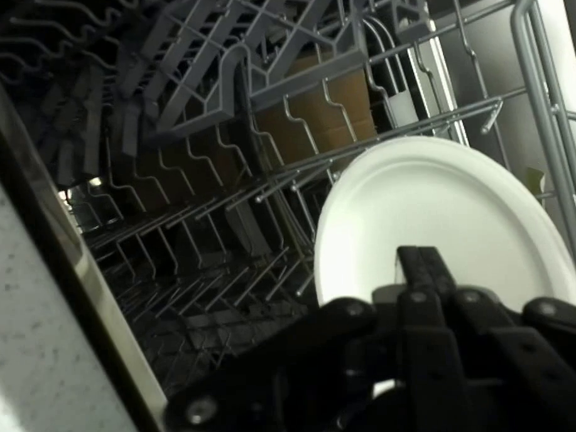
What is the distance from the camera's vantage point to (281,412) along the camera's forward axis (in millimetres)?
94

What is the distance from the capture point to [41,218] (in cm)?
16.5

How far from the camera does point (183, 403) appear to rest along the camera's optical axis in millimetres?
90

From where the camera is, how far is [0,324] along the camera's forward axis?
0.463 feet

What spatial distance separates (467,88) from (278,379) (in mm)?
678

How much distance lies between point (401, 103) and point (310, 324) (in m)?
0.536

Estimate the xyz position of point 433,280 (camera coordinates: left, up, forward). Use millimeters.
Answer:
(-44, -20, 136)

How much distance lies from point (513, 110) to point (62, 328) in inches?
26.32

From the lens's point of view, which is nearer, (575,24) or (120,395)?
(120,395)

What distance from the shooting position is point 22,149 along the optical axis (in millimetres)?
166

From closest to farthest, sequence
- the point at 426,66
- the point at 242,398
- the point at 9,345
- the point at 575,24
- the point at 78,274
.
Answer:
the point at 242,398, the point at 9,345, the point at 78,274, the point at 575,24, the point at 426,66

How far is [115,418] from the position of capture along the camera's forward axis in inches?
6.47

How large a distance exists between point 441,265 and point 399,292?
24 millimetres

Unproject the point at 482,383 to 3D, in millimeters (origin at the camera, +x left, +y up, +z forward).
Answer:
(-41, -35, 93)

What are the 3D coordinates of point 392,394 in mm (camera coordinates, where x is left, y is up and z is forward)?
(-21, -36, 91)

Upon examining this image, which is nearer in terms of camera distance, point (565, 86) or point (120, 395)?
point (120, 395)

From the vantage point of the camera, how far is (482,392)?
0.090 m

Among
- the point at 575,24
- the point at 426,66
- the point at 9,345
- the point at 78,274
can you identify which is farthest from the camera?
the point at 426,66

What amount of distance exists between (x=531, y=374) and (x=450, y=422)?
0.024m

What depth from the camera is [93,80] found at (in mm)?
304

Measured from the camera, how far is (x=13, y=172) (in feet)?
0.511

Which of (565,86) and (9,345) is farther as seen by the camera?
(565,86)
